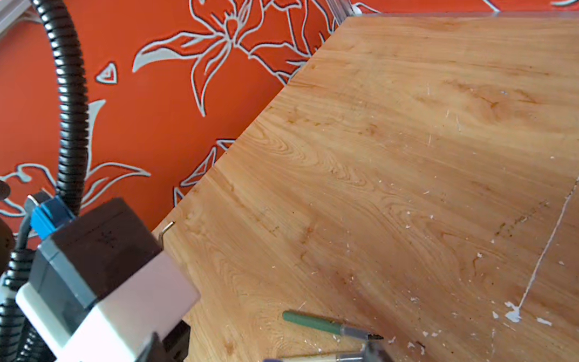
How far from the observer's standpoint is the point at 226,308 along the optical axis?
0.510 m

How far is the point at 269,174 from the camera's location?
0.637 metres

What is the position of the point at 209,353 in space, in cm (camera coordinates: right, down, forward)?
(-10.7, 20.9, 48.2)

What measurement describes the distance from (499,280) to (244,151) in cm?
48.5

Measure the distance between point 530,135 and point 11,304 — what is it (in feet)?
1.587

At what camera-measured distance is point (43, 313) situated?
0.117 metres

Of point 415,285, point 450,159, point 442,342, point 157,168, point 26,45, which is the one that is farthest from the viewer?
point 157,168

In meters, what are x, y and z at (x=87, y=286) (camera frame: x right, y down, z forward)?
(-0.059, 0.028, 0.103)

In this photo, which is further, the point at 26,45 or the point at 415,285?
the point at 26,45

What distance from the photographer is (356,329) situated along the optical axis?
1.288 feet

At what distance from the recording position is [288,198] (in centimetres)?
57.5

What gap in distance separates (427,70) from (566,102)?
0.639ft

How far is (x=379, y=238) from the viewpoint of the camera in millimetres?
451

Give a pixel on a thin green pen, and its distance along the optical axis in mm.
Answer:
(311, 322), 422 mm

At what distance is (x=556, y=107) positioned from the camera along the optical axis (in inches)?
16.96

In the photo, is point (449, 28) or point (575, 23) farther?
point (449, 28)

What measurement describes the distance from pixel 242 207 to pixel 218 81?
284 millimetres

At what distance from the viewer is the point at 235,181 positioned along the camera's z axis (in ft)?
2.231
